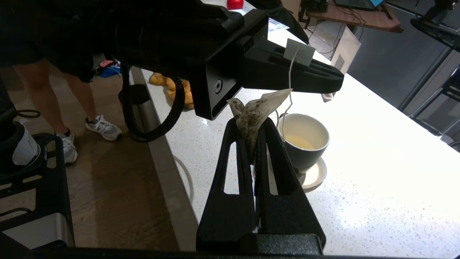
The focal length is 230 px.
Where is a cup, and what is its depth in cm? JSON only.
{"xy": [306, 137], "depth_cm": 41.0}
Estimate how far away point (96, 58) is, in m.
0.234
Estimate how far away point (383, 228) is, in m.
0.380
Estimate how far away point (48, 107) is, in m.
1.280
